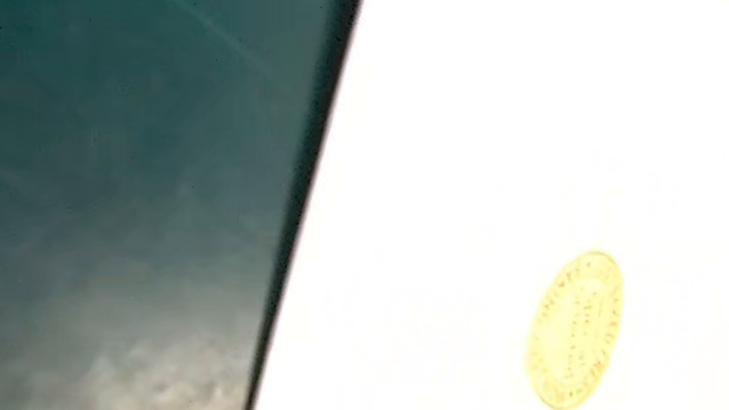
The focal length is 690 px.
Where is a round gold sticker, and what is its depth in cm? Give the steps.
Location: (576, 328)
Edges: (550, 406), (601, 252)
Span in pixels = √((601 − 550)² + (406 − 252)²) = 162 px
Actual span ≈ 2.5 cm
Distance from the camera = focal length × actual span ÷ span in pixels = 690 × 2.5 ÷ 162 = 10.6 cm
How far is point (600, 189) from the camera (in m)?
0.114
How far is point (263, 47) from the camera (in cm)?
6.7
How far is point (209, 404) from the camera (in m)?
0.069
